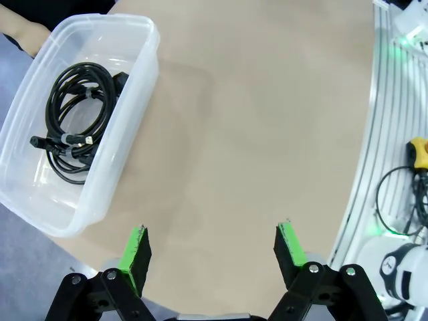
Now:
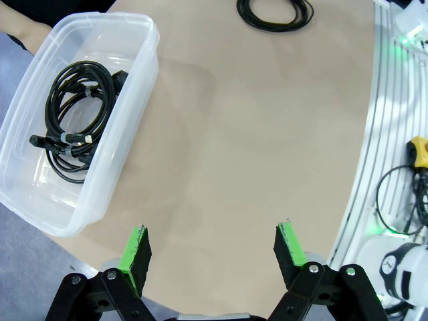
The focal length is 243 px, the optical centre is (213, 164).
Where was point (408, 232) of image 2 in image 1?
[408, 233]
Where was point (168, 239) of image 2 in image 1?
[169, 240]
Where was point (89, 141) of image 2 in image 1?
[90, 142]
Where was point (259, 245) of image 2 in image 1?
[259, 246]
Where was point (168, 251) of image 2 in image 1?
[168, 252]
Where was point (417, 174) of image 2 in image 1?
[417, 175]
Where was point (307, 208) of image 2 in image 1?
[307, 209]
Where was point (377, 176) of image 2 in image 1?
[377, 177]
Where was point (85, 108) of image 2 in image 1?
[86, 109]
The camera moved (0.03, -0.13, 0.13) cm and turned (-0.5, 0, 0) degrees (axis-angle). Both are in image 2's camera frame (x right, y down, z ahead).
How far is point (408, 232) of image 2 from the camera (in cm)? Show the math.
Same point in image 1: (408, 233)
Lens distortion: too large to triangulate
Estimated depth ≈ 43.1 cm
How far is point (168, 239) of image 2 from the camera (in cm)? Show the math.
Same point in image 1: (169, 240)
Lens distortion: small
With the camera's turn undone = (169, 240) rotated by (0.5, 0, 0) degrees = (169, 238)
Parallax in x = 169 - 168 = 1 px, too small to triangulate
Estimated depth ≈ 35.5 cm
